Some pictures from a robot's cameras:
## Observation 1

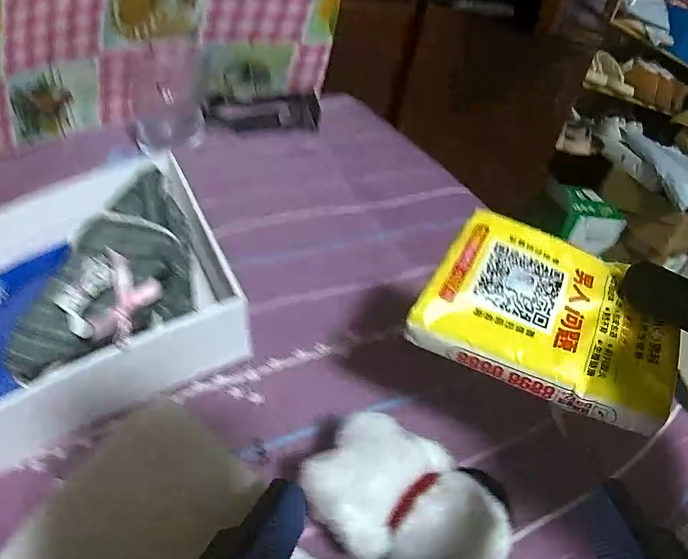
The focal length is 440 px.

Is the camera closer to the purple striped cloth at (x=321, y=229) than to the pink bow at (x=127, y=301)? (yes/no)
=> No.
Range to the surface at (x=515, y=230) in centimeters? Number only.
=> 18
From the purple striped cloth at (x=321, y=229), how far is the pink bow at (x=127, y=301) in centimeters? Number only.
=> 17
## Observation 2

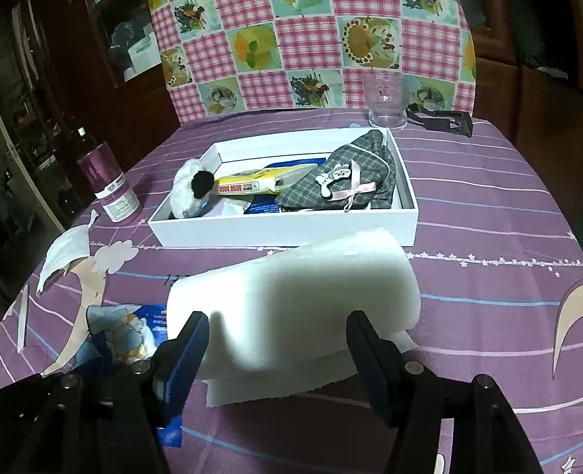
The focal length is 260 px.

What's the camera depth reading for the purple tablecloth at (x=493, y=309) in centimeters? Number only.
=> 15
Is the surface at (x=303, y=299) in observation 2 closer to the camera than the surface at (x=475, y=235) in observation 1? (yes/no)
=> Yes.
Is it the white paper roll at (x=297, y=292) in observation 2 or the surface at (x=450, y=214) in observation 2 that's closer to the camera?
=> white paper roll at (x=297, y=292) in observation 2
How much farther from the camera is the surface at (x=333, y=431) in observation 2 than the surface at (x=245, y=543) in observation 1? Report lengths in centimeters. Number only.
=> 4
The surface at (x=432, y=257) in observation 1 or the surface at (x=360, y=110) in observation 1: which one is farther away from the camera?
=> surface at (x=360, y=110) in observation 1
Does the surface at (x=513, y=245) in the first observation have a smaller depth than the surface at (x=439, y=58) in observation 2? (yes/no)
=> Yes.
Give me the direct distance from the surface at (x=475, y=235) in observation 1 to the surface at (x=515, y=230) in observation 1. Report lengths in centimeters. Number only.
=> 2
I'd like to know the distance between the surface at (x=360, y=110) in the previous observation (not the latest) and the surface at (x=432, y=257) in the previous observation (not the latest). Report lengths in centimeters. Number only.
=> 32
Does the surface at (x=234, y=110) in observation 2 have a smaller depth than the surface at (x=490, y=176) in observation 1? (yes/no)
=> Yes.
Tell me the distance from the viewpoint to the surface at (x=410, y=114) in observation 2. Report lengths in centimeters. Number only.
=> 41
